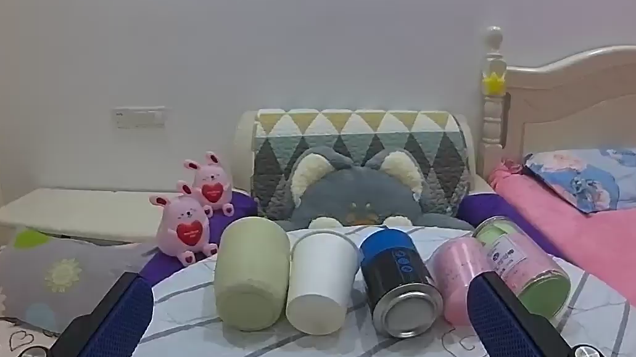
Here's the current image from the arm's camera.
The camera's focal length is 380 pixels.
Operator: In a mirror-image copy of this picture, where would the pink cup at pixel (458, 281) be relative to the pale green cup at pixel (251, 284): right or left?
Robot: left
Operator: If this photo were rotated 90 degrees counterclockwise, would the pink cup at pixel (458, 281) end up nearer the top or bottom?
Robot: top
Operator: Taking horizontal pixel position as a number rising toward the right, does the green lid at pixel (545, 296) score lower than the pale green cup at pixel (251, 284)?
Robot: no
